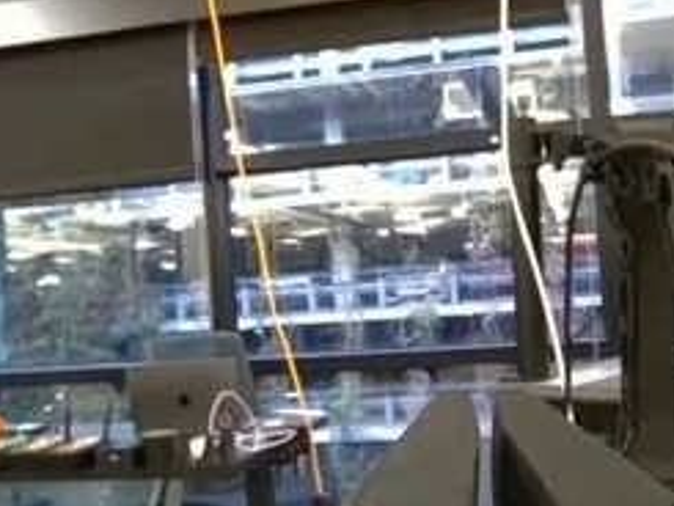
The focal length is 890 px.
Could you estimate how far the surface at (x=353, y=323) is from the camera? Depth: 3.03 metres.
What's the as-the-crow-flies distance from the surface at (x=259, y=103) to the surface at (x=348, y=17)? Approximately 0.41 metres.
Quick one: the surface at (x=31, y=133) or the surface at (x=188, y=501), which is farther out from the camera? The surface at (x=31, y=133) sits farther back.
Estimate how far the surface at (x=31, y=133) lies from the surface at (x=353, y=323) in the physical scene. roughly 1.29 metres
Let me know the depth of the surface at (x=348, y=17). 2.95 metres or so.
What distance separates the surface at (x=334, y=323) from the surface at (x=188, y=501)? About 0.75 metres, straight-line.
What depth would a depth sensor at the camera report for the surface at (x=259, y=103)? 3.03 metres or so.
Find the depth of the surface at (x=334, y=323). It's about 3.04 metres away.
